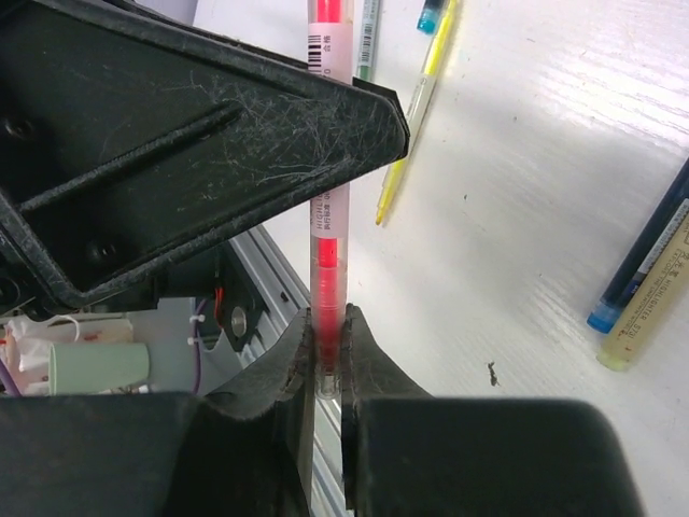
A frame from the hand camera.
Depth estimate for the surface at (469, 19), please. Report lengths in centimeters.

22

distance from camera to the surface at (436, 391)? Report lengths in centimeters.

24

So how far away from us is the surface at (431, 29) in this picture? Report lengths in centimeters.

24

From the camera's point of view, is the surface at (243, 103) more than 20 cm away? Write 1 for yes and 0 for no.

0

